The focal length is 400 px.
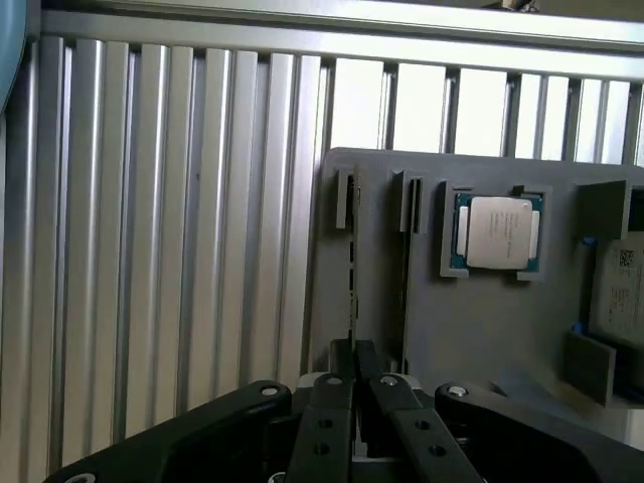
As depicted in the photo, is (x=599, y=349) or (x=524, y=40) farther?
(x=524, y=40)

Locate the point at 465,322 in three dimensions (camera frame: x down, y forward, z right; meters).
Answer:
(0.048, 0.250, 0.091)

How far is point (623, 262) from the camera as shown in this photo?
0.727ft

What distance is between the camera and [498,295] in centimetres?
25.0

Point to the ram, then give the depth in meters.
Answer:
[352, 266], 0.245 meters

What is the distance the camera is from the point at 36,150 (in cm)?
24.9

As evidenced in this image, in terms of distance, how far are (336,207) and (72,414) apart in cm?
21.7

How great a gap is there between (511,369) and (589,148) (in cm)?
15.3

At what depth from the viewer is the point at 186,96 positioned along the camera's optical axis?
0.818 ft

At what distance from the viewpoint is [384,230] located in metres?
0.247

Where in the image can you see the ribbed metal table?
[152, 253]

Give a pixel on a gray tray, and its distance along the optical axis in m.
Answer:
(483,333), 0.251 m

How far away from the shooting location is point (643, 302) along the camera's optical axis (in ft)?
0.682

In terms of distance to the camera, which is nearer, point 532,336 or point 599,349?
point 599,349

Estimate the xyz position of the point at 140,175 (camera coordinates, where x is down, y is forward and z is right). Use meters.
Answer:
(-0.045, 0.251, -0.115)

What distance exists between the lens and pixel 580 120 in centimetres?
25.5

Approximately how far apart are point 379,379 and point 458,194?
0.153 m

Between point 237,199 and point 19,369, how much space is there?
0.179 m

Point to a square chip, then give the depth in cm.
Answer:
(498, 231), 23.4 cm

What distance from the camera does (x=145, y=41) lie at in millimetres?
247
